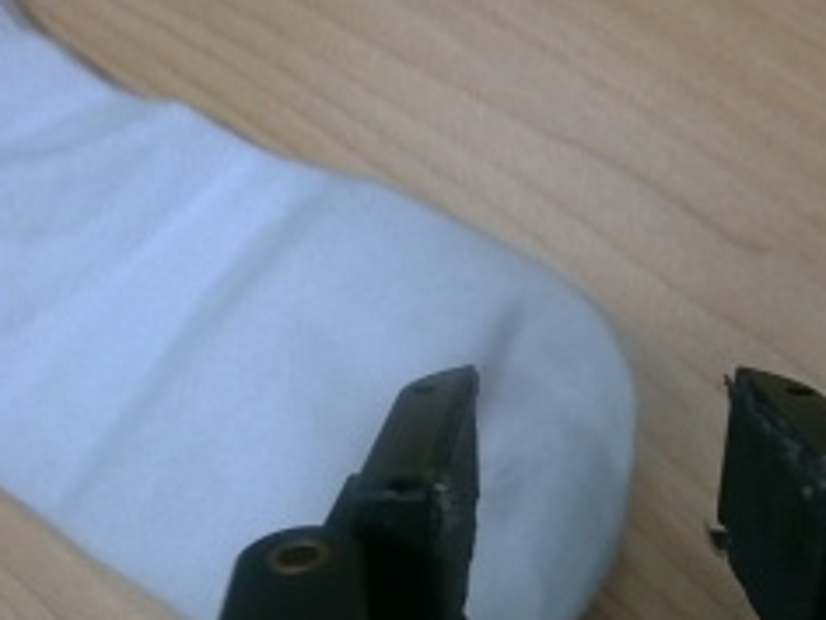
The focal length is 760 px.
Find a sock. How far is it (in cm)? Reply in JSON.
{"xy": [124, 302], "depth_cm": 15.1}
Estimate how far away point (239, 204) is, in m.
0.155
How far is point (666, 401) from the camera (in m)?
0.144
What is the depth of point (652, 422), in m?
0.143
